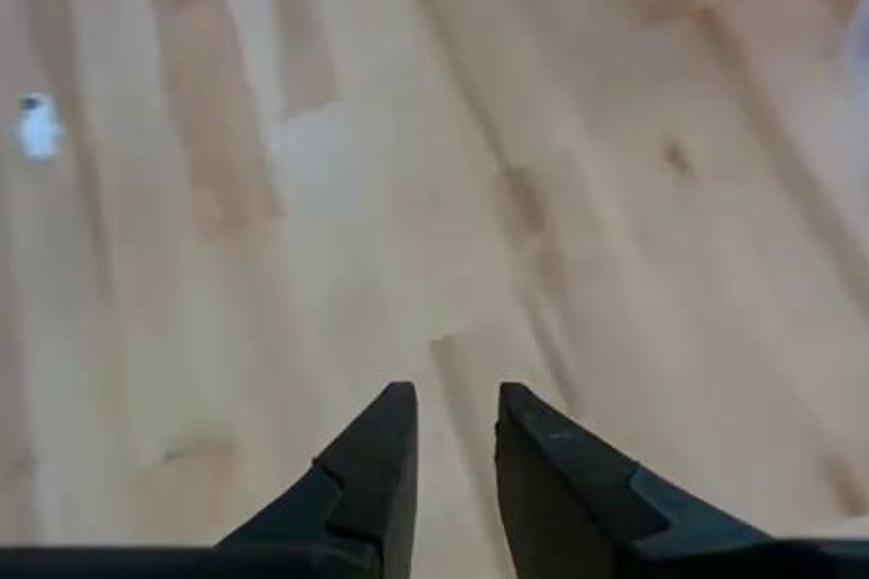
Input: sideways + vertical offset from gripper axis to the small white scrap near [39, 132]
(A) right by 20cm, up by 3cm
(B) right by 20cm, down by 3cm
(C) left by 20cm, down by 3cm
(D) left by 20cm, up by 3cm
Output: (D)
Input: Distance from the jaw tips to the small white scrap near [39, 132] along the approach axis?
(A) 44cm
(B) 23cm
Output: (B)
